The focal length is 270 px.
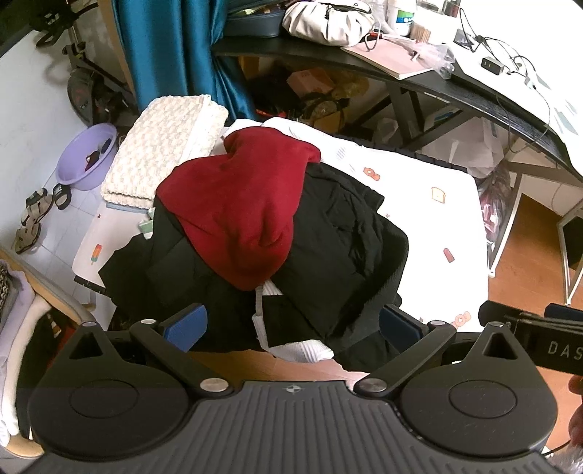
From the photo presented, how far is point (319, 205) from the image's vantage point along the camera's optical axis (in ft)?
1.43

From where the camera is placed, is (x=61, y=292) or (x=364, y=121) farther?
(x=364, y=121)

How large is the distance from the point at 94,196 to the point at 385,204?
137.3cm

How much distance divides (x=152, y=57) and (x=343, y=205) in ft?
1.76

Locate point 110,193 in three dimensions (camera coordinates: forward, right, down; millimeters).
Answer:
(500, -402, -109)

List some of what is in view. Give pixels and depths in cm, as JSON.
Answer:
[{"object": "folded cream towel", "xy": [164, 146], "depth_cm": 52.6}, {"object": "dark red garment", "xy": [233, 212], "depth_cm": 39.6}, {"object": "white garment", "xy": [302, 350], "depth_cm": 38.7}]

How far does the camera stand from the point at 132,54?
0.41 meters

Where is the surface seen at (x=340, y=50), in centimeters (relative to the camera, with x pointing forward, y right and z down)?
(50.8, 11.0, -44.0)

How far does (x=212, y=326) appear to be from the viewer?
0.43 m

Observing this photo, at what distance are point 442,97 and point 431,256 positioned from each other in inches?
13.65

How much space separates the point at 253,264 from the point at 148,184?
0.28 meters

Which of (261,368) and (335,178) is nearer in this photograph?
(335,178)

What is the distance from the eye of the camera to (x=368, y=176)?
0.60 m

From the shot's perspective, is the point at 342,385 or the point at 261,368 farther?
the point at 261,368

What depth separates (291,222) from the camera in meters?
0.40

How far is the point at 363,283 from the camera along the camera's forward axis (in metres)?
0.44

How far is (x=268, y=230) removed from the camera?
381mm

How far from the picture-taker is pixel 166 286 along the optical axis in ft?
1.46
